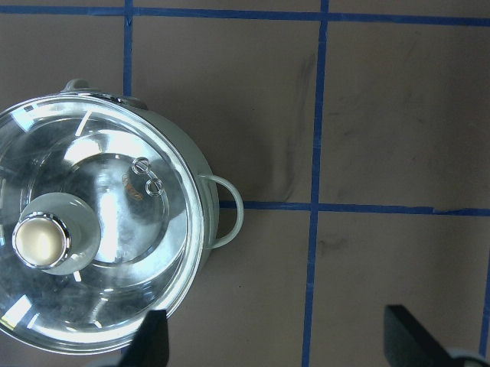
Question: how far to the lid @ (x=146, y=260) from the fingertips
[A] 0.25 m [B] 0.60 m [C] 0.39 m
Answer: A

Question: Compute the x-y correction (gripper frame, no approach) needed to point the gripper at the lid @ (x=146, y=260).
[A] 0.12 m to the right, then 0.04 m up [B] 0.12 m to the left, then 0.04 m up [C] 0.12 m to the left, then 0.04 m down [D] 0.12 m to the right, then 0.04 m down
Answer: C

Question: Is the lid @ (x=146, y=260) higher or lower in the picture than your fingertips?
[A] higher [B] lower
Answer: A

